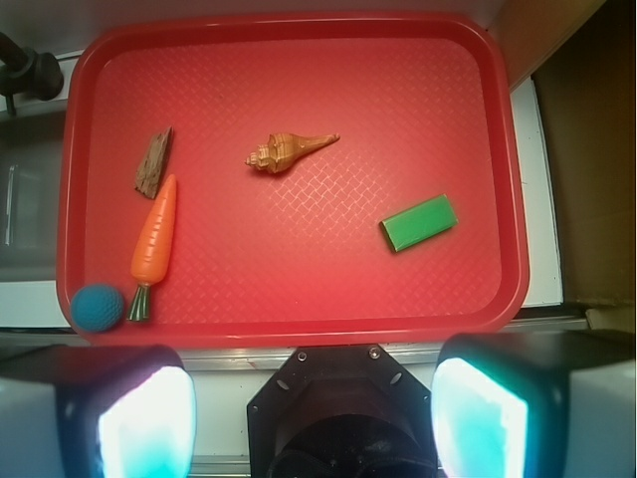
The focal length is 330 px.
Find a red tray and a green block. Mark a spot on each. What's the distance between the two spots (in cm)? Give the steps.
Red tray: pixel (300, 329), depth ≈ 29.7 cm
Green block: pixel (420, 223), depth ≈ 30.6 cm
Gap across the image ≈ 14.8 cm
Depth gap = 30.6 - 29.7 = 0.9 cm
Straight-line distance = √(gap across the image² + depth gap²) = √(14.8² + 0.9²) = 14.8 cm
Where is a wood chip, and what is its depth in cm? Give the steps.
Pixel: (154, 162)
Edge pixels: (144, 194), (159, 133)
Apparent size = √((159 - 144)² + (194 - 133)²) = 63 px
Actual size ≈ 6.3 cm
Distance = focal length × actual size / apparent size = 330 × 6.3 / 63 = 33.0 cm
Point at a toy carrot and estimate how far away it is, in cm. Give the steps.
Pixel: (154, 240)
Edge pixels: (133, 321), (174, 177)
Apparent size = √((174 - 133)² + (321 - 177)²) = 150 px
Actual size ≈ 14.1 cm
Distance = focal length × actual size / apparent size = 330 × 14.1 / 150 = 31.0 cm
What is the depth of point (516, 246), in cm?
30.2
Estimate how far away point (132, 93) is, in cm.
33.1
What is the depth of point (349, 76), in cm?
33.3
